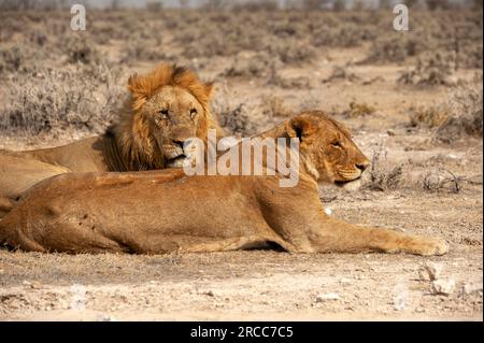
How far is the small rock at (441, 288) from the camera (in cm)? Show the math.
Edge pixels: (430, 286), (455, 287)
True size ≈ 13.7 cm
Size in pixels = √((455 − 430)² + (287 − 286)²) = 25 px
Focal length ≈ 980 px
Depth = focal length × true size / size in pixels = 980 × 13.7 / 25 = 537.0 cm
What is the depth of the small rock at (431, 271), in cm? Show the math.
Edge pixels: (418, 271), (441, 271)
True size ≈ 13.8 cm
Size in pixels = 441 − 418 = 23 px
Depth = focal length × true size / size in pixels = 980 × 13.8 / 23 = 588.0 cm
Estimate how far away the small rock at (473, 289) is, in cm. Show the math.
Edge pixels: (461, 290), (482, 287)
True size ≈ 12.0 cm
Size in pixels = √((482 − 461)² + (290 − 287)²) = 21 px
Depth = focal length × true size / size in pixels = 980 × 12.0 / 21 = 560.0 cm
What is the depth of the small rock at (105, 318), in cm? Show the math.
Edge pixels: (97, 319), (116, 319)
True size ≈ 10.0 cm
Size in pixels = 116 − 97 = 19 px
Depth = focal length × true size / size in pixels = 980 × 10.0 / 19 = 515.8 cm
